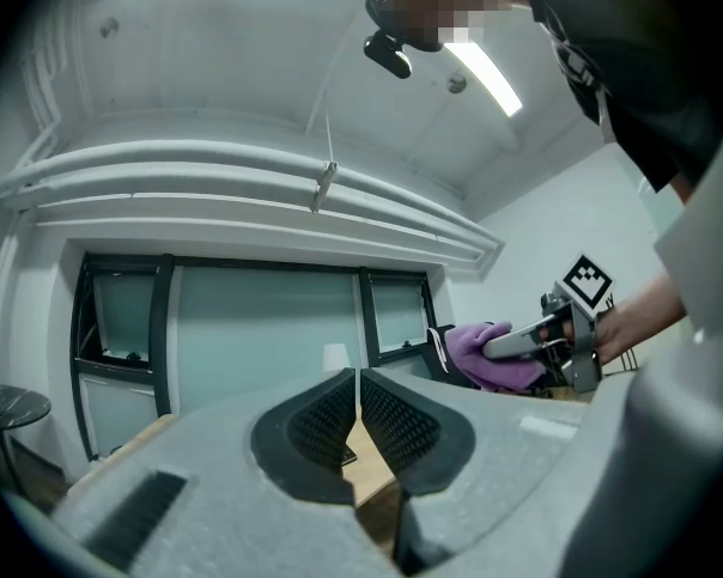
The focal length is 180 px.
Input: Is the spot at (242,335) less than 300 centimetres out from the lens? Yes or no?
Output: yes
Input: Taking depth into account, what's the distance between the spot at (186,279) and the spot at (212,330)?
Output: Around 46 centimetres.
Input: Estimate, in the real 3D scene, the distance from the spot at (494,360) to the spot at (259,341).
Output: I'd say 143 centimetres.
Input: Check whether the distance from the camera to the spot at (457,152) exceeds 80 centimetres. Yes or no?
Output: yes
